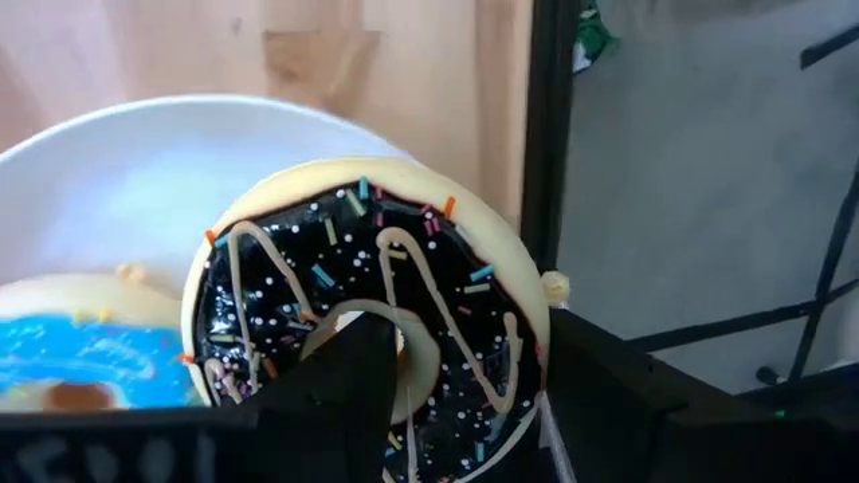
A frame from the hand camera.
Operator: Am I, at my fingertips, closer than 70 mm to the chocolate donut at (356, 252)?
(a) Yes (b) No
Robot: (a)
